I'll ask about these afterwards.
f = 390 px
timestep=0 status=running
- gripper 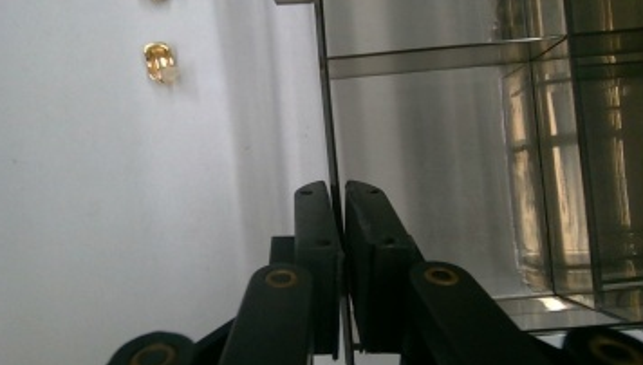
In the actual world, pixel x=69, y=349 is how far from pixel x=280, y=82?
Looks like 127 mm.
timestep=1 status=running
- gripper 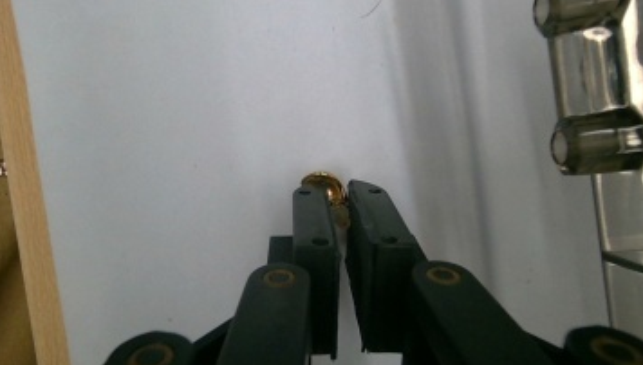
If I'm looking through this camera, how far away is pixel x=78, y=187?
Maybe 121 mm.
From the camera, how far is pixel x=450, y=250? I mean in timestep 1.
Roughly 115 mm.
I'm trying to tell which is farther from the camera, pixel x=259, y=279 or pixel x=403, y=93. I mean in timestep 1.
Pixel x=403, y=93 is deeper.
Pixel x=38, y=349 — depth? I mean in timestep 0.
Maybe 137 mm.
